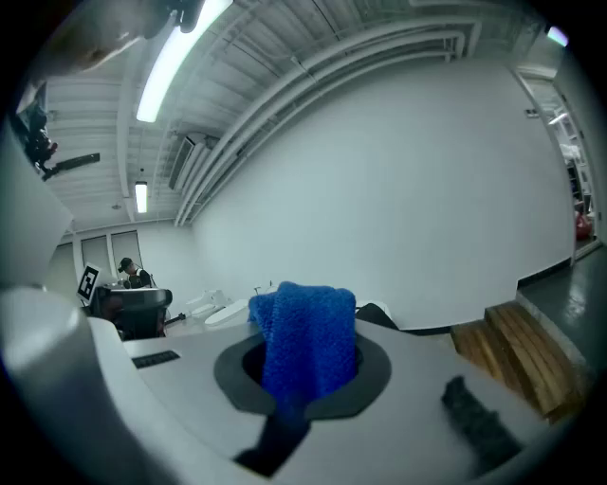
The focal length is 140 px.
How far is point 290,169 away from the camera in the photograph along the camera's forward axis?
1437 mm

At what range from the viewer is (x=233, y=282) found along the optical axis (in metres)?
2.518

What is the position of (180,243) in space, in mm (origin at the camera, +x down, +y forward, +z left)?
(9, 3106, 3339)

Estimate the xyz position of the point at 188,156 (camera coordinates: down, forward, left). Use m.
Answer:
(-1.126, 1.371, 1.521)

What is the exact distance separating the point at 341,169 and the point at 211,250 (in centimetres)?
307.2

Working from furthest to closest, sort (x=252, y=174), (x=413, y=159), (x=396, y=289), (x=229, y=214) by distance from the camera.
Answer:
(x=229, y=214) > (x=252, y=174) > (x=396, y=289) > (x=413, y=159)

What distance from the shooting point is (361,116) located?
3.151ft

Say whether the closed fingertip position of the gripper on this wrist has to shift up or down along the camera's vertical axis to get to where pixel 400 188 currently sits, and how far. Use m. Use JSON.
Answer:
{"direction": "up", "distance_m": 0.475}

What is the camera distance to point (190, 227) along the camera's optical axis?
3.369 m

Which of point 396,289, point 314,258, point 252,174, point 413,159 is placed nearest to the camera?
point 413,159

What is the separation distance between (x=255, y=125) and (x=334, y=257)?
5.246ft

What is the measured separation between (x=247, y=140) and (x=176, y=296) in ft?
12.596

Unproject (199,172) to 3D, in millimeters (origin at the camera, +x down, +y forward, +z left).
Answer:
(-1031, 1677, 1545)

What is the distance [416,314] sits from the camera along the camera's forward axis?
39.59 inches

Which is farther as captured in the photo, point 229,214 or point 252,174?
point 229,214

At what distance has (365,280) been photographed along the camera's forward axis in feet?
4.014

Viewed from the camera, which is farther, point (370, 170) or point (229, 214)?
point (229, 214)

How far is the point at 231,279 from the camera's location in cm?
253.4

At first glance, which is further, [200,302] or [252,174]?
[200,302]

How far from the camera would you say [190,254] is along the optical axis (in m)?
3.256

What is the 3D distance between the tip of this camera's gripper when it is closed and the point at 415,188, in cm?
123.7

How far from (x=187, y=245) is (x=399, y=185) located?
4590 millimetres

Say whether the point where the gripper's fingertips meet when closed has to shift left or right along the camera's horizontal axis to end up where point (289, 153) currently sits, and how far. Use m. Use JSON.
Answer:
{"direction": "left", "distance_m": 0.170}

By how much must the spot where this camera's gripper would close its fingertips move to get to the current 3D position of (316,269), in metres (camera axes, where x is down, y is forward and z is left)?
(0.220, 1.378, -0.116)

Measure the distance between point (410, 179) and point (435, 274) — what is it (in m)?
0.772

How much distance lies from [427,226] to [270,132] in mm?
1796

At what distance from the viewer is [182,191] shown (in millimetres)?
2125
